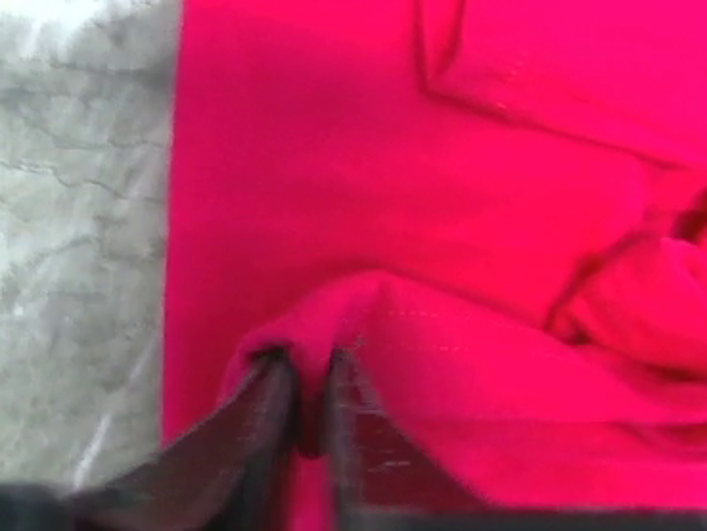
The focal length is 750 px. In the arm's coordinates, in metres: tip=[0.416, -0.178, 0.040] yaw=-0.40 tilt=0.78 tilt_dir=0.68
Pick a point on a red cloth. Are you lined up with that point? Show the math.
Red cloth: at (547, 94)
Spot straight below the gripper: (305, 357)
Offset right in the image ≈ 0.060 m
Offset up in the image ≈ 0.053 m
Image right, in the arm's axes = (cos(yaw), sin(yaw)) = (cos(-0.40), sin(-0.40)) = (0.921, -0.389)
Image up, in the arm's axes = (-sin(yaw), cos(yaw)) = (0.389, 0.921)
Move = offset right × image right + offset up × image up = 0.060 × (0.921, -0.389) + 0.053 × (0.389, 0.921) = (0.076, 0.025) m
Goal = tip + move = (0.416, -0.178) + (0.076, 0.025) = (0.492, -0.153) m
Length of the move = √(0.076² + 0.025²) = 0.080 m
Lined up (within 0.02 m)? 0.080 ≥ 0.02, so no
